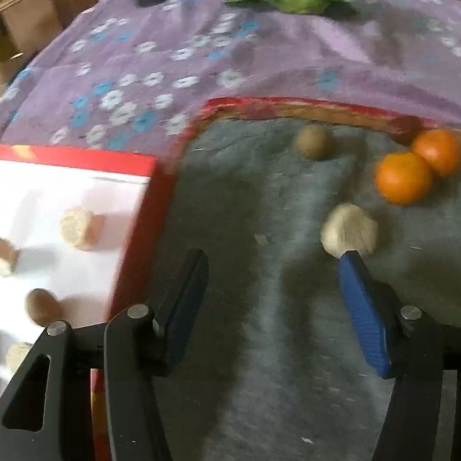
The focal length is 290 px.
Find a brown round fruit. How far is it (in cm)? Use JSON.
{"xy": [312, 142], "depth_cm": 16.9}
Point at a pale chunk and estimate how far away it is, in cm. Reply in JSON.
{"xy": [349, 230], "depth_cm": 14.2}
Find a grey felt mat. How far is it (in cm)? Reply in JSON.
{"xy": [276, 351], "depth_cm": 12.3}
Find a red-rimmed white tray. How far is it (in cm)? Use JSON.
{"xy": [135, 219], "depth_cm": 12.4}
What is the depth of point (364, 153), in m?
0.185
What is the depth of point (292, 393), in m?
0.112
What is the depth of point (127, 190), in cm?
16.5
